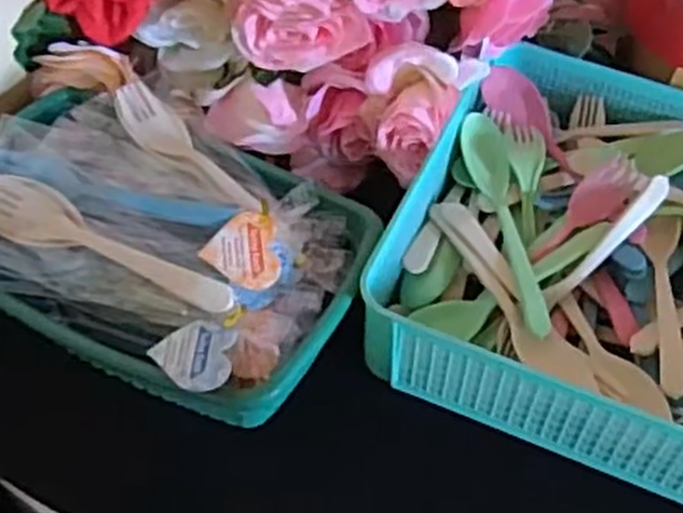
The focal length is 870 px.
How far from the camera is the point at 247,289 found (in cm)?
46.9

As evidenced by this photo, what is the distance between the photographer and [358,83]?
53.0 cm

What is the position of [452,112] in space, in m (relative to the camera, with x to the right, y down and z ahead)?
(0.071, -0.092, 0.537)

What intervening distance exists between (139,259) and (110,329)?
0.158 ft

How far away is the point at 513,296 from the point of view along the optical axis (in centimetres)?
50.6

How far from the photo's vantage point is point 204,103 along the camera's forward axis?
56.8 cm

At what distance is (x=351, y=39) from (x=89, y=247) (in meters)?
0.188

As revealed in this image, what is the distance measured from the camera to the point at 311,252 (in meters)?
0.503

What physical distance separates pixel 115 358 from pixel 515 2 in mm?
319

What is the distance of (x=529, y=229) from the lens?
1.776 feet

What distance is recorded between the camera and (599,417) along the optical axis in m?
0.446

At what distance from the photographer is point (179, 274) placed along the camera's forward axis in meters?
0.462

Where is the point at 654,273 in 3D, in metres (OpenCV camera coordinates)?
(0.189, 0.009, 0.513)

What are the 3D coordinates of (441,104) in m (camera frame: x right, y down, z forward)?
(0.063, -0.095, 0.525)

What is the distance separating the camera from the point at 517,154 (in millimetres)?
546
